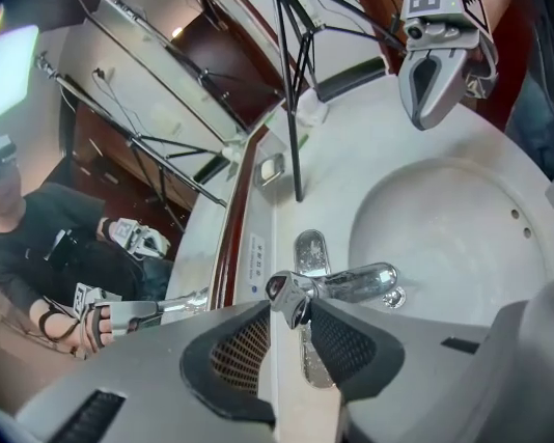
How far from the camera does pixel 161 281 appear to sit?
59.1 cm

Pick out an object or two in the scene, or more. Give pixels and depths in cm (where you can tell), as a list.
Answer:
- spout (359, 282): 14.3 cm
- lever handle (285, 294)

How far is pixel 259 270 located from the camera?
286 mm

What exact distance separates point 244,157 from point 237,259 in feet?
0.880

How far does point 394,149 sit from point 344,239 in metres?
0.244

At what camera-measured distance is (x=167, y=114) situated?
58.0 centimetres

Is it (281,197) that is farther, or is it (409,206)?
(281,197)

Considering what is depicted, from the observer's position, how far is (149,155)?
40.5 cm

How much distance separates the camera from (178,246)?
725 mm

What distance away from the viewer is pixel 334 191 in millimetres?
328

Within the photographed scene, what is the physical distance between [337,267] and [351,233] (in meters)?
0.064

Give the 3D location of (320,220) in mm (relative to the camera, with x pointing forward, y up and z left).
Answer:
(313, 2, -88)

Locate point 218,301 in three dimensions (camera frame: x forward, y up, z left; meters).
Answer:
(0.194, -0.108, 0.081)

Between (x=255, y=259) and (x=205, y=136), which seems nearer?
(x=255, y=259)

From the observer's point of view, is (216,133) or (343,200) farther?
(216,133)

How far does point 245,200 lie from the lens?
12.52 inches

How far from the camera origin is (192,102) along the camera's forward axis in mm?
566

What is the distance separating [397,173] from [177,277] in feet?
2.628
